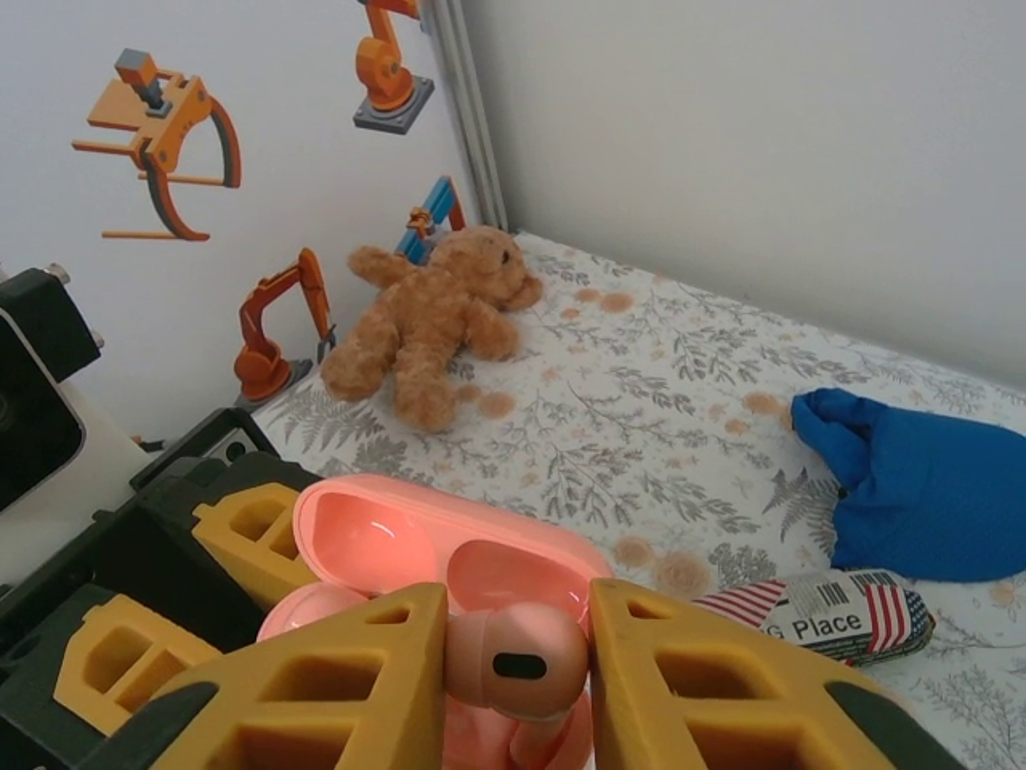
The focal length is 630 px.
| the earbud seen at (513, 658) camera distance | 8 cm |
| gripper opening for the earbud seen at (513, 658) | 2 cm |
